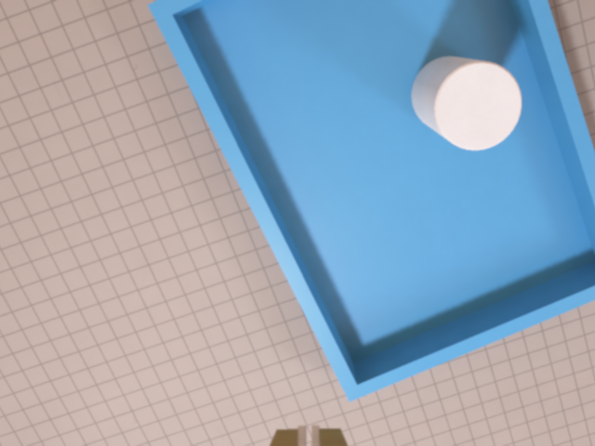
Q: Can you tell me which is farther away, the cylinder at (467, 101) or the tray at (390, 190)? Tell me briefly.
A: Probably the tray.
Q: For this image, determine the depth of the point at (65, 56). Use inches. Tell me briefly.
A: About 11.5 in from the camera.
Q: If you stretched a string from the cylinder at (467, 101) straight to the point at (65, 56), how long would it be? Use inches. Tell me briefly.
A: Straight line: 7.3 in.
